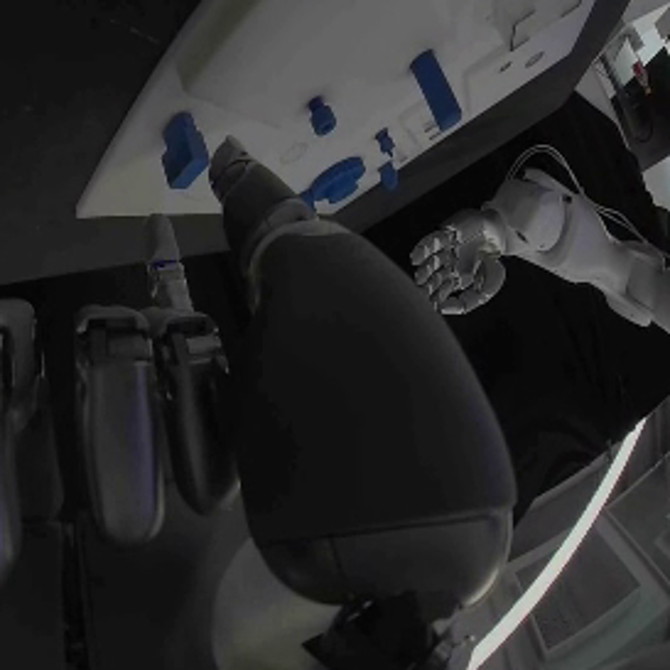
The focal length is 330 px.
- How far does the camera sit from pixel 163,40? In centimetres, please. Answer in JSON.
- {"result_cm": 9.6}
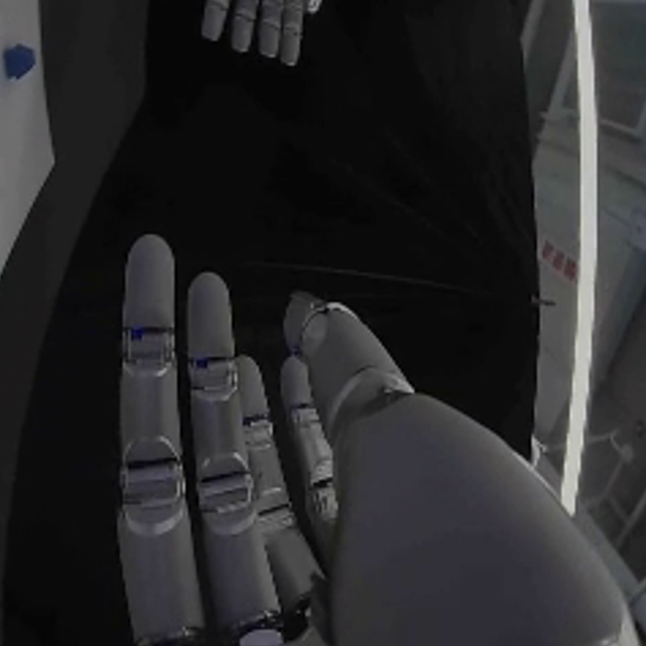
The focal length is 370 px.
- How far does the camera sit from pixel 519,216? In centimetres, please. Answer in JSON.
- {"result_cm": 88.3}
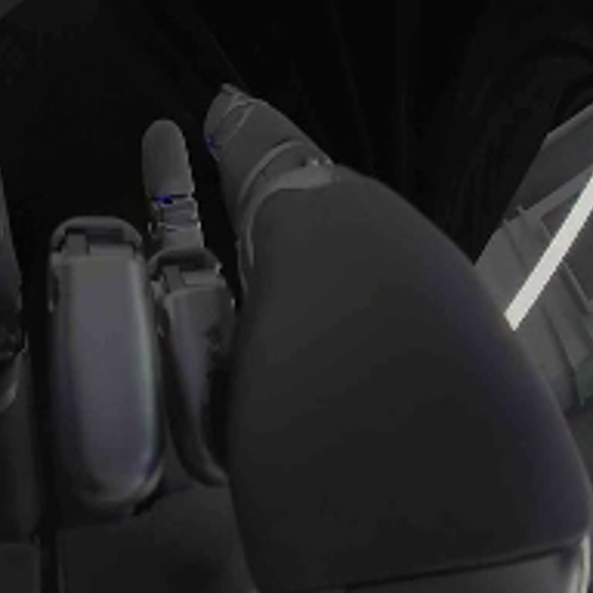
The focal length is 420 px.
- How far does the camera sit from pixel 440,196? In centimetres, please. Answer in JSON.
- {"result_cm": 101.4}
